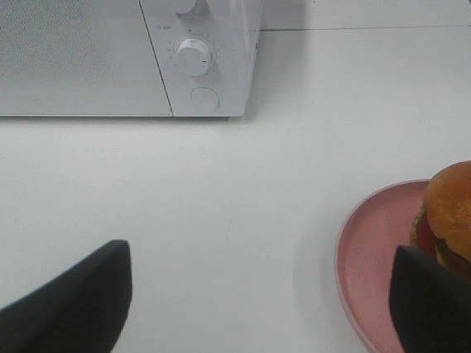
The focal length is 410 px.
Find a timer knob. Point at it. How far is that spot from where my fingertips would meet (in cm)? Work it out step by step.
Where the fingertips would meet: at (282, 304), depth ≈ 11.6 cm
Timer knob: at (194, 59), depth ≈ 44.7 cm
Ahead = object depth - fingertip depth = 44.7 - 11.6 = 33.1 cm
Right of the fingertips ≈ -8.1 cm
Down from the fingertips ≈ -15.3 cm
Distance = √(ahead² + right² + down²) = √(33.1² + (-8.1)² + (-15.3)²) = 37.4 cm
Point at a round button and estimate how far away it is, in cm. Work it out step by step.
Position in the image: (204, 98)
Opposite edges: (190, 99), (218, 99)
Size in the image = 218 - 190 = 28 px
Physical size ≈ 3.5 cm
Distance = focal length × physical size / size in the image = 410 × 3.5 / 28 = 51.2 cm
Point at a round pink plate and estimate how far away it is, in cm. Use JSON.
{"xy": [377, 225], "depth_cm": 39.0}
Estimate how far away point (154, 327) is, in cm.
36.3
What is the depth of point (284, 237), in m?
0.411
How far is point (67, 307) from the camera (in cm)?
8.5
